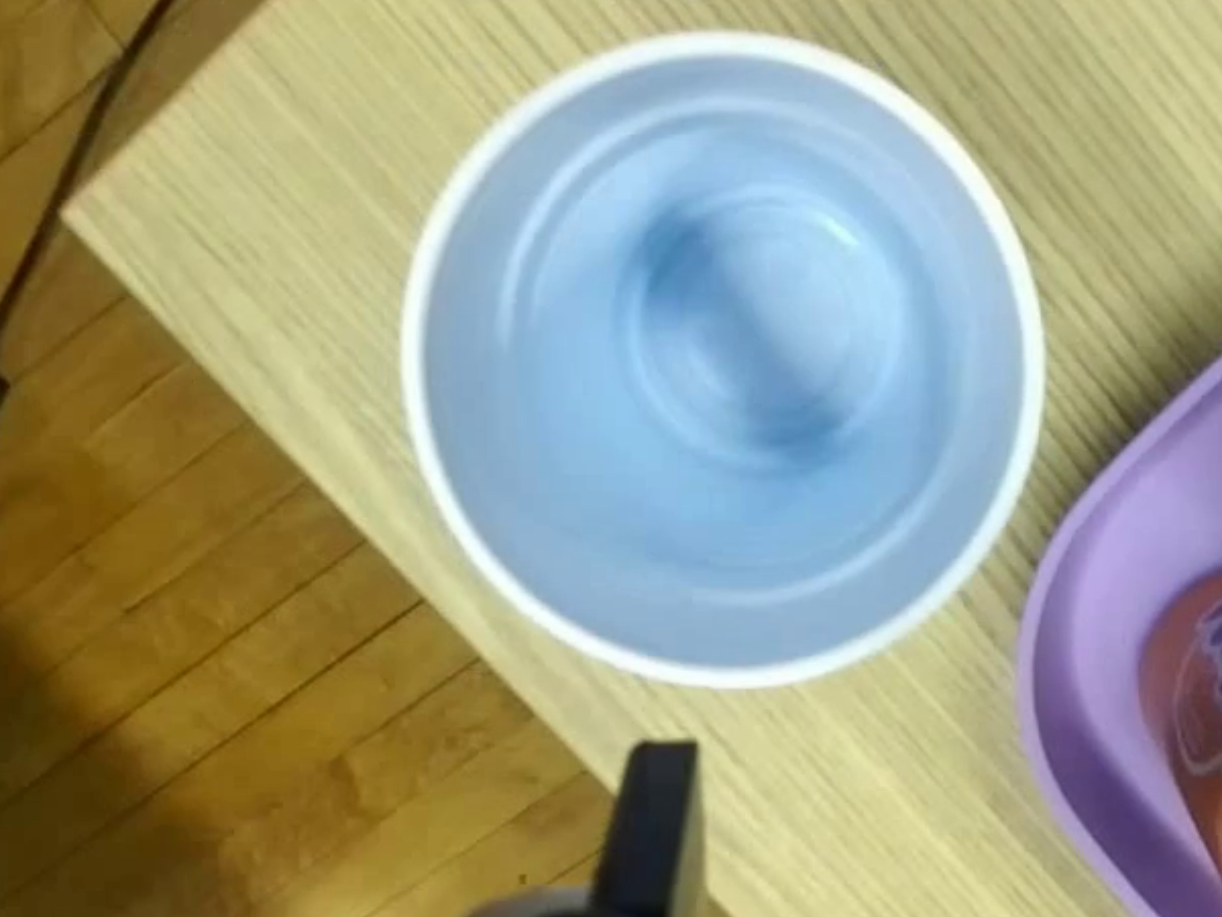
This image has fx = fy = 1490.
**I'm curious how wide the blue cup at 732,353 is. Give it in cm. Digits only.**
9.2

